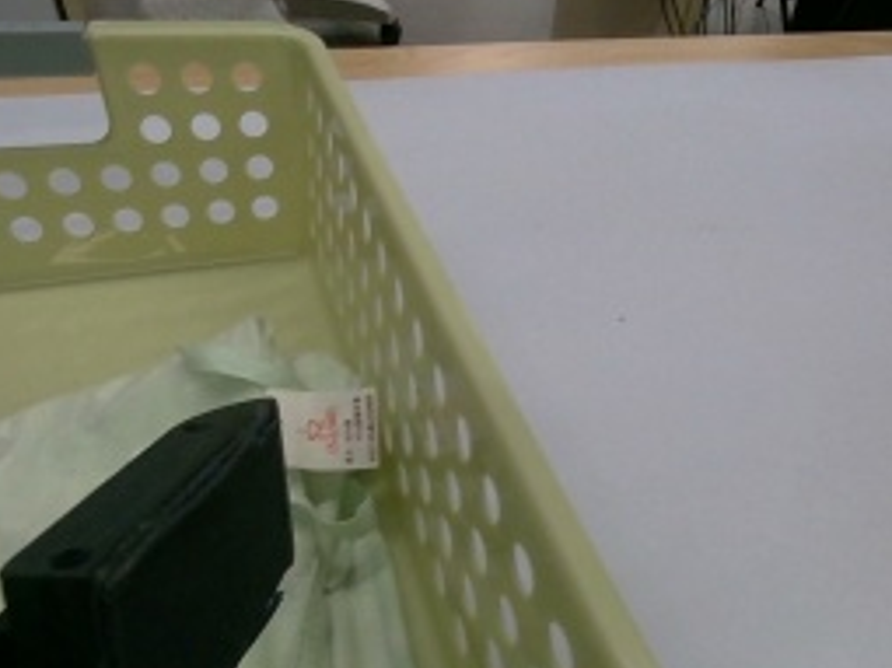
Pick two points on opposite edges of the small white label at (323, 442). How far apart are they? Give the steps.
Physical span ≈ 2.0 cm
Edges: (323, 393), (323, 470)
Span in pixels = 470 - 393 = 77 px
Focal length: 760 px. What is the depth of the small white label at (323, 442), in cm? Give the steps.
Depth = focal length × physical span / span in pixels = 760 × 2.0 / 77 = 19.7 cm
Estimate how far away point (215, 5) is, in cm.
164.2
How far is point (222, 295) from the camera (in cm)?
26.6
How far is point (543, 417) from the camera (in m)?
0.246
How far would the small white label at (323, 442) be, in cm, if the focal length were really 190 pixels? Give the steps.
Depth = focal length × physical span / span in pixels = 190 × 2.0 / 77 = 4.9 cm
